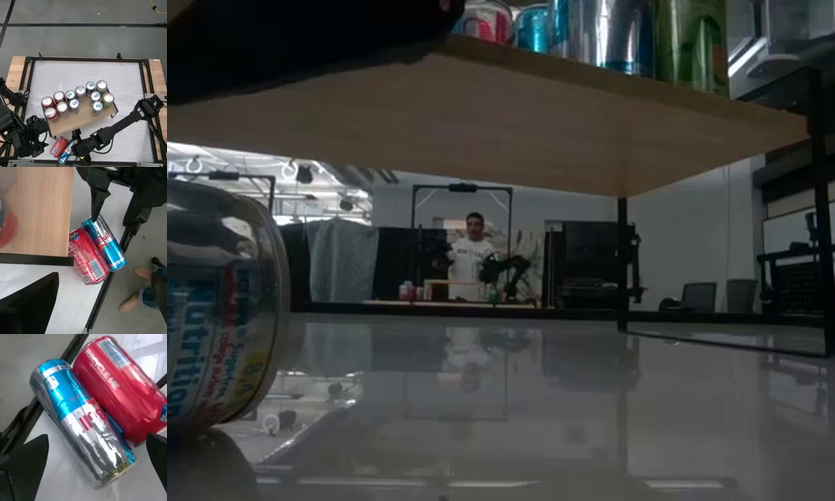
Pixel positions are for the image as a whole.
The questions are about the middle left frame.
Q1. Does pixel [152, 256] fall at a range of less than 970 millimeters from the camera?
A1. no

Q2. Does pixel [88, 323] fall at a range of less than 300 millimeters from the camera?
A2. no

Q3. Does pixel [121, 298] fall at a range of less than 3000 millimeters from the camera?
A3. yes

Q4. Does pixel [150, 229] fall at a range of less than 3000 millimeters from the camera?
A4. yes

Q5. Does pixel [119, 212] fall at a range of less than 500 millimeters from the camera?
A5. yes

